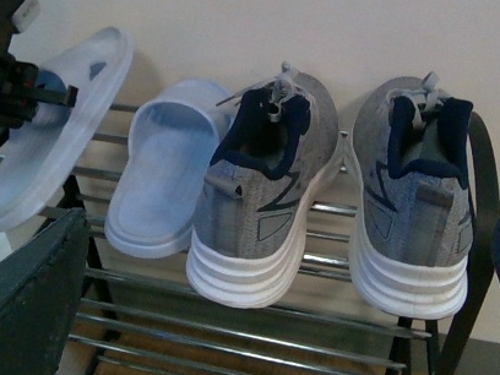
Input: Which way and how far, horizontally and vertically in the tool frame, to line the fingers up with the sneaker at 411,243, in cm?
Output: 9.2 cm to the right, then 15.1 cm down.
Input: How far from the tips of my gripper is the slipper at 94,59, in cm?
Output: 39.9 cm.
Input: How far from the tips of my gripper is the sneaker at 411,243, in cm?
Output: 23.1 cm.
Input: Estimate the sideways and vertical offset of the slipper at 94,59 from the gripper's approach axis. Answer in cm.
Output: 15.7 cm to the left, then 11.3 cm down.
